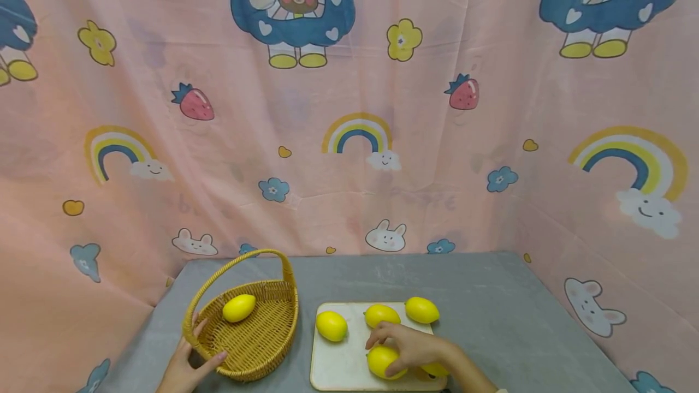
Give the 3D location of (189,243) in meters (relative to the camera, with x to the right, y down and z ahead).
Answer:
(-0.441, 0.154, 0.772)

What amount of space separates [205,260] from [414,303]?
61.6 centimetres

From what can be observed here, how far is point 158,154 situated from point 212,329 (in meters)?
0.47

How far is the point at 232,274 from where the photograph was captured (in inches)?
29.96

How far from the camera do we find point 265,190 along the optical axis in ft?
2.30

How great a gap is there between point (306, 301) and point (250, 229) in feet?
0.89

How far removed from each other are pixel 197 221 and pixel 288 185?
0.942 feet

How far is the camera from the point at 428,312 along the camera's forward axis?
1.913ft

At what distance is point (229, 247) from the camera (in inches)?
30.99

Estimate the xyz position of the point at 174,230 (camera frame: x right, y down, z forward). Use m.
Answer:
(-0.469, 0.108, 0.750)

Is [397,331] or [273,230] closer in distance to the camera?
[397,331]

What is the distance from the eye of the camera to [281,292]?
26.31 inches

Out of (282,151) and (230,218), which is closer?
(282,151)

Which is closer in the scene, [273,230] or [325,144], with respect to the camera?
[325,144]

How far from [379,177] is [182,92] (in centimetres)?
50.7

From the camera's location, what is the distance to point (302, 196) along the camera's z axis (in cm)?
72.2

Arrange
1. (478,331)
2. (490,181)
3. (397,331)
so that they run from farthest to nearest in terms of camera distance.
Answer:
(490,181) → (478,331) → (397,331)

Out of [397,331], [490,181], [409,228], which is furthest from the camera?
[409,228]

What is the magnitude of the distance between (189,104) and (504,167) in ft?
2.55

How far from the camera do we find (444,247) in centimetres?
79.6

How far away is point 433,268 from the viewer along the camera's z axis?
2.470 feet

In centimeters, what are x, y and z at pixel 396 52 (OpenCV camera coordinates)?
(12.2, -34.0, 56.2)

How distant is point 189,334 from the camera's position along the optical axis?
42.9cm
